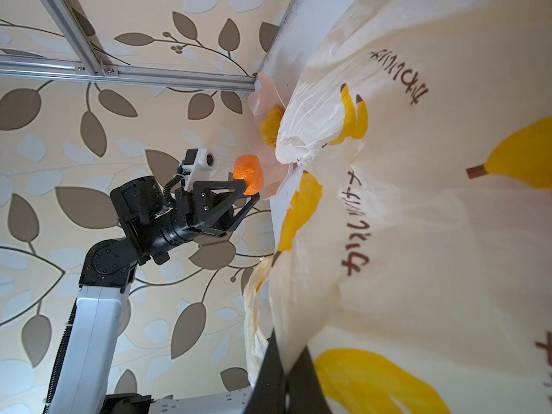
Where along the depth axis is the spot at pixel column 301, row 119, counting from the camera?
A. 20.4 cm B. 60.0 cm C. 35.0 cm D. 11.9 cm
A
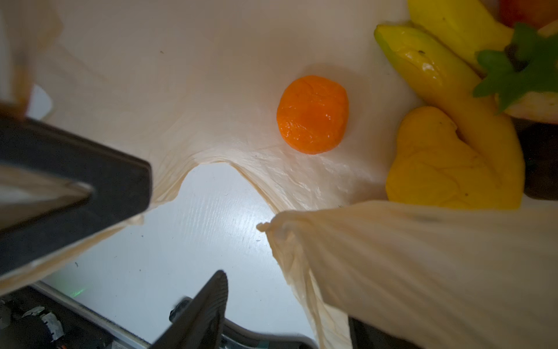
Where along the depth axis is the spot at pixel column 73, row 71, counting from the camera?
A. 22.5 cm B. 12.6 cm C. 7.1 cm
A
